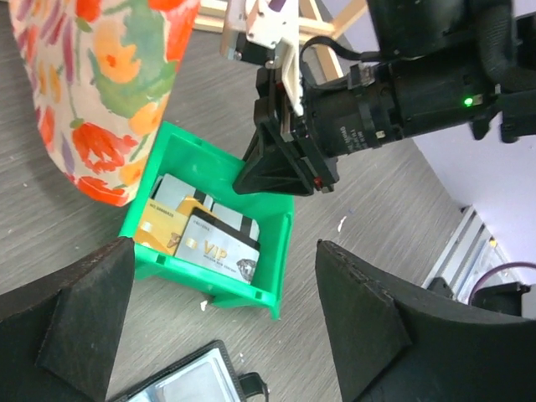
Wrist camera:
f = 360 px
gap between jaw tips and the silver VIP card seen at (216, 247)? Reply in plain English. approx 0.210 m
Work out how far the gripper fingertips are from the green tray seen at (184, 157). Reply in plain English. 0.199 m away.
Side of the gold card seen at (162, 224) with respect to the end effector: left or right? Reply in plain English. left
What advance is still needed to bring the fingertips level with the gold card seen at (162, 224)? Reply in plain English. I'd say 0.121 m.
